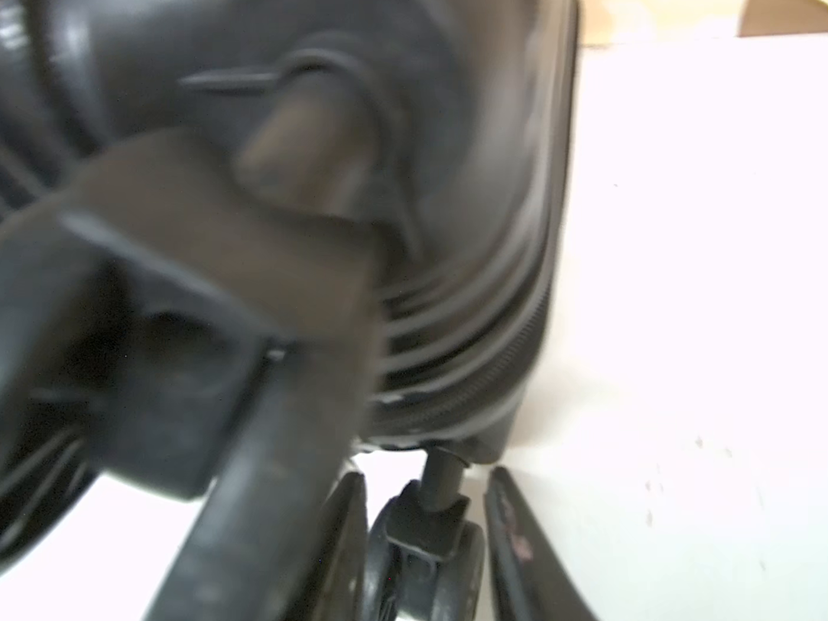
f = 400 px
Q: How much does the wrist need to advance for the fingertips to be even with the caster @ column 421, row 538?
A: 3.0 cm.
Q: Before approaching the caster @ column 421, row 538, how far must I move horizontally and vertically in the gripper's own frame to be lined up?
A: Right: 0.2 cm, down: 6.6 cm.
